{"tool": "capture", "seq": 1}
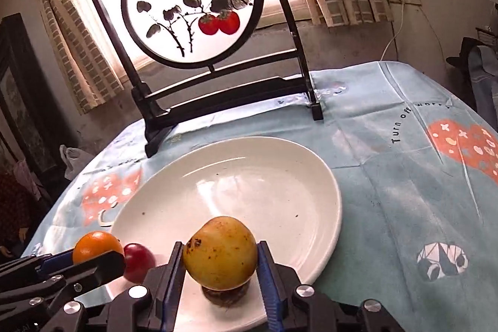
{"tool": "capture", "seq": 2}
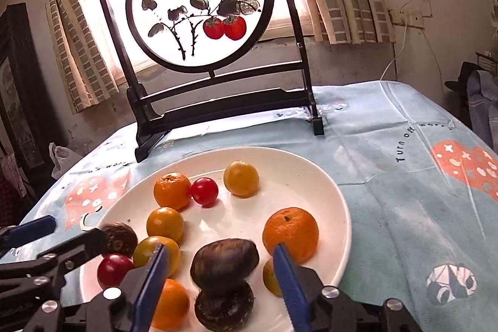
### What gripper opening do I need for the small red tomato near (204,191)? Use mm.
31 mm.

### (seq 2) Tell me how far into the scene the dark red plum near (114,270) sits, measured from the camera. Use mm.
170 mm.

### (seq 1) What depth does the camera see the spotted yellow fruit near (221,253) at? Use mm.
103 mm.

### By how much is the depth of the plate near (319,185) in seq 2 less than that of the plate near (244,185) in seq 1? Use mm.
71 mm.

